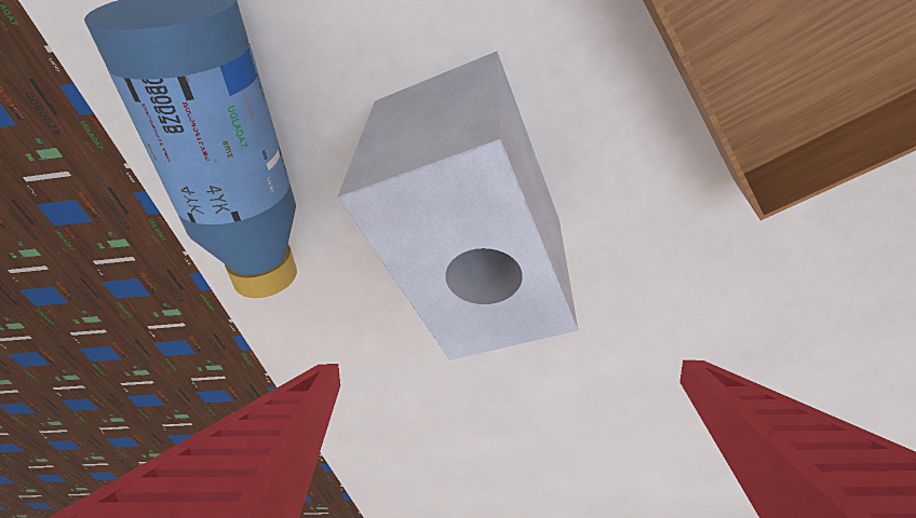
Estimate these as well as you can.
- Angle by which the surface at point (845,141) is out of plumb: 0°
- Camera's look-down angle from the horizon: 49°
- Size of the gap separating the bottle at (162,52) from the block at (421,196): 3.7 centimetres
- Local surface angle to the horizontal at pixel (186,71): 31°
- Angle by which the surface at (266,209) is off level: 54°
